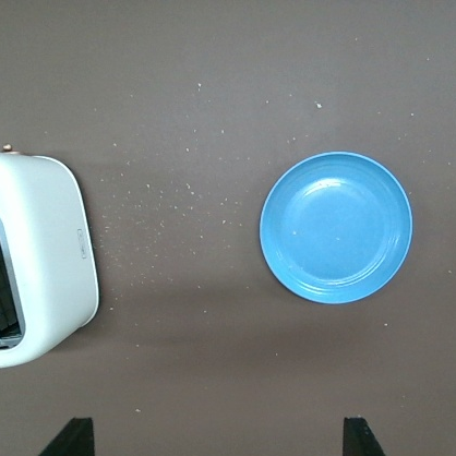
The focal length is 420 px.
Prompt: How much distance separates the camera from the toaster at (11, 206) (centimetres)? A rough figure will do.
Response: 41 cm.

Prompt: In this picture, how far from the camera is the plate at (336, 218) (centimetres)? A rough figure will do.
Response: 56 cm.

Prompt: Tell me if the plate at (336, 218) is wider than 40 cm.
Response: Nope.

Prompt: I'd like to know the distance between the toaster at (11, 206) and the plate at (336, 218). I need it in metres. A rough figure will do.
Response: 0.38 m.

